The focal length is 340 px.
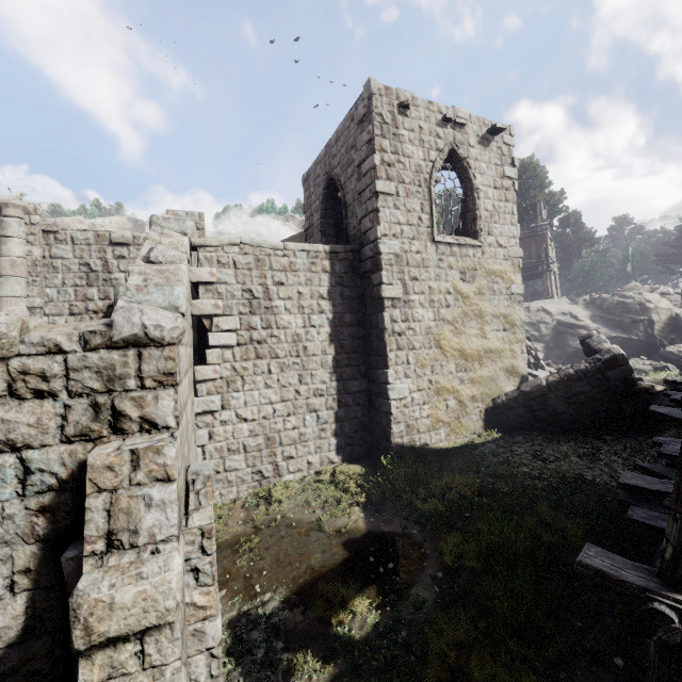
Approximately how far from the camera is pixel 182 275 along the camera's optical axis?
19.1 feet

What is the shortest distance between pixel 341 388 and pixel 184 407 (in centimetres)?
588

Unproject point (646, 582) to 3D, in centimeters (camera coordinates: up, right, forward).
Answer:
(-249, 314, 351)

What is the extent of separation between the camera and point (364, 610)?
549cm

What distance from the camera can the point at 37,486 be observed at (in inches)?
136

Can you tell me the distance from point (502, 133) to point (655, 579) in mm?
13351

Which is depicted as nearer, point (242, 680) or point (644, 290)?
point (242, 680)

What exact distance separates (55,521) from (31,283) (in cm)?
1070

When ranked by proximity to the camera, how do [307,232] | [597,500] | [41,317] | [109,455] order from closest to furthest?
1. [109,455]
2. [597,500]
3. [41,317]
4. [307,232]

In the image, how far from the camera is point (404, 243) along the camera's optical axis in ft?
33.3

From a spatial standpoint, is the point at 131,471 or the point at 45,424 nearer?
the point at 131,471

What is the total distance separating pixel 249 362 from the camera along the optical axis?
30.6ft

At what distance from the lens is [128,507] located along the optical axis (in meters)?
3.19

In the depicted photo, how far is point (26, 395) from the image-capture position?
3.45 meters

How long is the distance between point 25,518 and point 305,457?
7.02m

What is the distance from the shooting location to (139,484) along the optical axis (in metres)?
3.27

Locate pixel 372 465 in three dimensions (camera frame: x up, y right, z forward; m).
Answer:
(-3.68, 0.93, 10.10)

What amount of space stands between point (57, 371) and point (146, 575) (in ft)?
7.27

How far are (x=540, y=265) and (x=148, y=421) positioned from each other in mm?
36491

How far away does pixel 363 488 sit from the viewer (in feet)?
28.8

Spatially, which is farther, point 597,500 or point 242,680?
point 597,500

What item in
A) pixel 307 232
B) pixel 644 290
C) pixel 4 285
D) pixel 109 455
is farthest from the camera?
pixel 644 290

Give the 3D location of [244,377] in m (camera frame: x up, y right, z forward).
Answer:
(-1.00, -2.62, 9.26)
